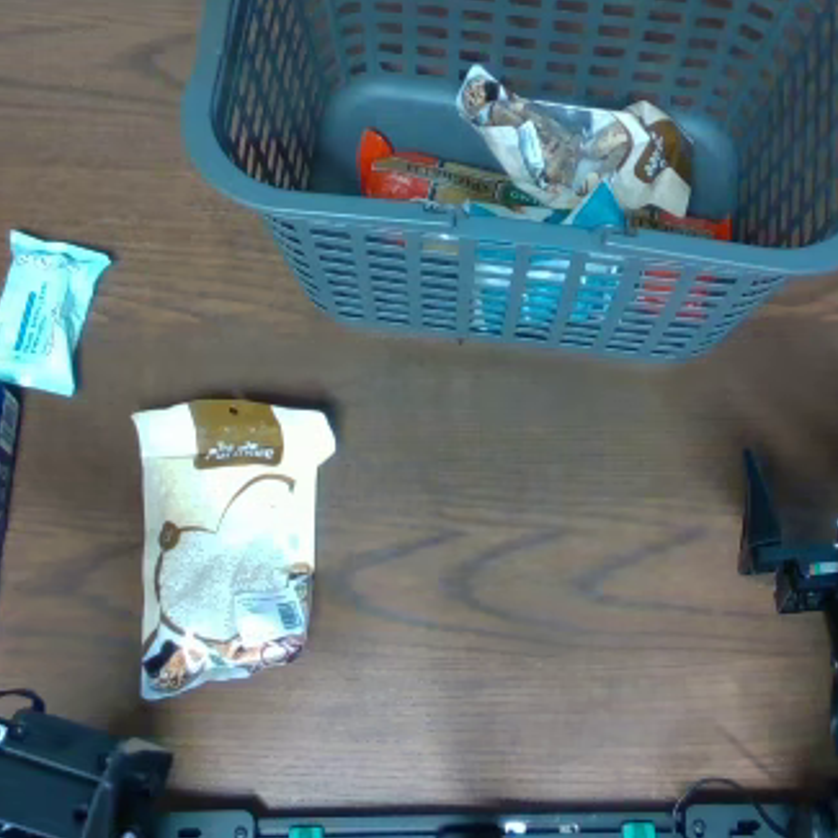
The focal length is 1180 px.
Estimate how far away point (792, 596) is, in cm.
72.0
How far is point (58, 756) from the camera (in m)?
0.513
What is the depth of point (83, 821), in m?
0.520
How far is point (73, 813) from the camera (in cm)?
52.1
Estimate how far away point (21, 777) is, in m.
0.520
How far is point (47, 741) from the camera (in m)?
0.515
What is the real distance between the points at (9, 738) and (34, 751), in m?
0.012
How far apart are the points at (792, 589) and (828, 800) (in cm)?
13.9
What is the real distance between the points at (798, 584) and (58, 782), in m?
0.426
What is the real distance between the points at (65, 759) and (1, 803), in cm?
3.1
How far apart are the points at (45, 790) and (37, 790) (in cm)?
0.3
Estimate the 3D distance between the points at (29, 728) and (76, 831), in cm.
5.0
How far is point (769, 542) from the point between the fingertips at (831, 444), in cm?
9.9
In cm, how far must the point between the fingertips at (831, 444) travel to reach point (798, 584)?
11.3
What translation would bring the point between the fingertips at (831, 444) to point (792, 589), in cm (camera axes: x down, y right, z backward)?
8.4, -4.4, 6.3
